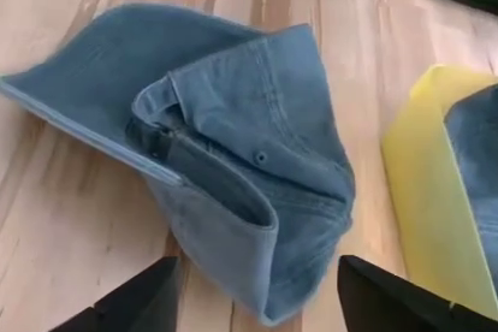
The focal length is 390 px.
I'd like to know the vertical offset, gripper frame, from my fingers' line to the grey hat at (190, 93). Tell me briefly.
=> Estimate: 3.4 centimetres up.
How far are the gripper fingertips from the yellow bin at (446, 267)? Tell me briefly.
=> Looks like 16.8 centimetres.
Does the grey hat at (190, 93) lie left or right of the jaws? Tell me briefly.
=> Pretty sure it's left.
